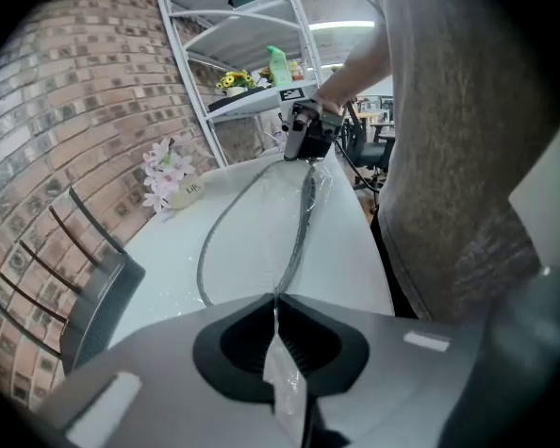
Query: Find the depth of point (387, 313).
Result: Maybe 9.4 centimetres.
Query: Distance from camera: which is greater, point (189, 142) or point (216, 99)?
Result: Point (216, 99) is further.
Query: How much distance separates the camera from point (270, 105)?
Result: 76.6 centimetres or so.
